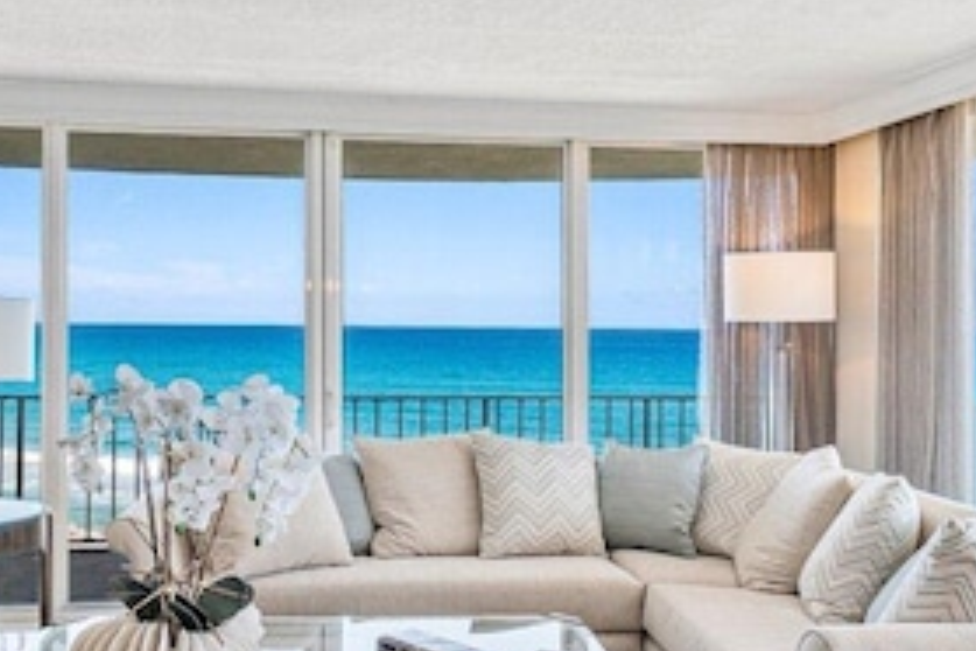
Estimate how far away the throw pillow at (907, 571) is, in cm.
301.0
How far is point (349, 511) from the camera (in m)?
4.668
